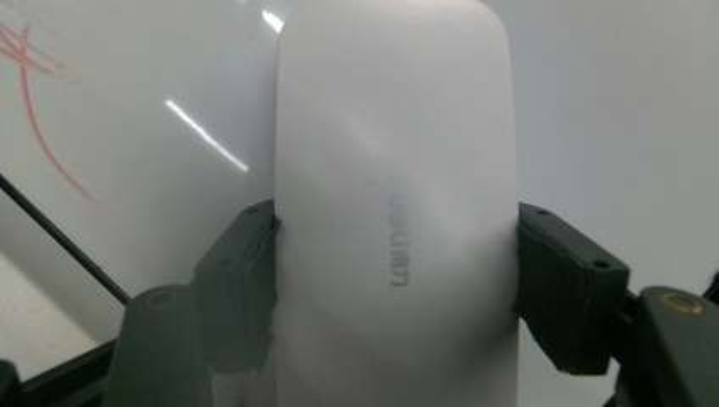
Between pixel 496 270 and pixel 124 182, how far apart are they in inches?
4.46

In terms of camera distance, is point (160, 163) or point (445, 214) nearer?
point (445, 214)

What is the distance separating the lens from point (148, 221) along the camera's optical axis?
0.381 ft

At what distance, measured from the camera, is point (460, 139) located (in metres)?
0.091

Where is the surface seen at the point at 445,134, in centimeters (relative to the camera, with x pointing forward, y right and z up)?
(9.1, 2.1, 1.7)

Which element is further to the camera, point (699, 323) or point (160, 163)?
point (160, 163)

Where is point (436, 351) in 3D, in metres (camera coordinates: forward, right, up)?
(0.086, 0.018, -0.035)

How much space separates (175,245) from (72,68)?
6.6cm

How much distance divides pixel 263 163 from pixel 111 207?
0.164 ft

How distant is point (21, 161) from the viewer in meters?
0.115

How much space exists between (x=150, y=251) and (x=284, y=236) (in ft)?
0.185

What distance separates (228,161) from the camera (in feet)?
0.388

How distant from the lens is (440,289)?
3.37 inches

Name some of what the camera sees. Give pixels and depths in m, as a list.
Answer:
- eraser [394,204]: 0.087 m
- board [128,102]: 0.118 m

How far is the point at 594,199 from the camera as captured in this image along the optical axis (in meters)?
0.129

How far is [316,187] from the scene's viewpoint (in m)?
0.088

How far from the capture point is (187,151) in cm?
11.8

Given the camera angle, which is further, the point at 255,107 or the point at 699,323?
the point at 255,107
